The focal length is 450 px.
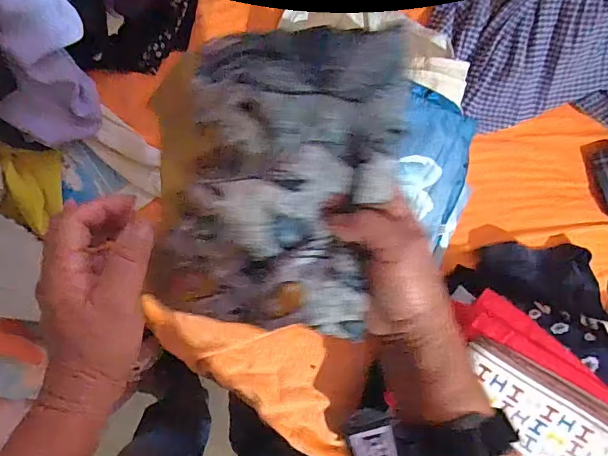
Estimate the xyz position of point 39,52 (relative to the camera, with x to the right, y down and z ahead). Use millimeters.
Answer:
(-225, -149, 379)

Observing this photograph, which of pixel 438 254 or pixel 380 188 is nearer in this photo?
pixel 380 188

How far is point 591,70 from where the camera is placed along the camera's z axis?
0.56 m

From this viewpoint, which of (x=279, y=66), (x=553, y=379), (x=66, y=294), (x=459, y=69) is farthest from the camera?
(x=459, y=69)

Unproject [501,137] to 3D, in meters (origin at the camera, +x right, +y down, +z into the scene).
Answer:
(0.251, -0.115, 0.587)

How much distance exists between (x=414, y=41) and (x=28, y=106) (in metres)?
0.41

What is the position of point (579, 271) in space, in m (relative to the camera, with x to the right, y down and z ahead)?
(0.332, 0.053, 0.561)

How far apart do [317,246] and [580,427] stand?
13.16 inches

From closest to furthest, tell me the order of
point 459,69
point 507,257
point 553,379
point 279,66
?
point 279,66, point 553,379, point 459,69, point 507,257

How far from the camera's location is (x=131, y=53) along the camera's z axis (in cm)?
48.7

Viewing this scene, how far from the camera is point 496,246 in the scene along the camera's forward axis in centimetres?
57.4

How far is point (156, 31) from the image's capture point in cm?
49.3

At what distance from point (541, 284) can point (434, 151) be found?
20.1 cm

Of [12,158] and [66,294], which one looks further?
[12,158]

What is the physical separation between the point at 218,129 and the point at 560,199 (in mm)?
487

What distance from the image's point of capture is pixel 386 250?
0.940ft

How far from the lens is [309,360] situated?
55.5 cm

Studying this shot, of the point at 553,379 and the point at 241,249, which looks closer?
the point at 241,249

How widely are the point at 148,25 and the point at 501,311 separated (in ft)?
1.58

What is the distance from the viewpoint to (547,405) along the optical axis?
0.44 metres

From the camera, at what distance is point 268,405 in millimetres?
574

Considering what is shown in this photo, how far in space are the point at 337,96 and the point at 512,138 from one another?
395 millimetres

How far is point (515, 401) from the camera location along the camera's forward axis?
1.448 ft
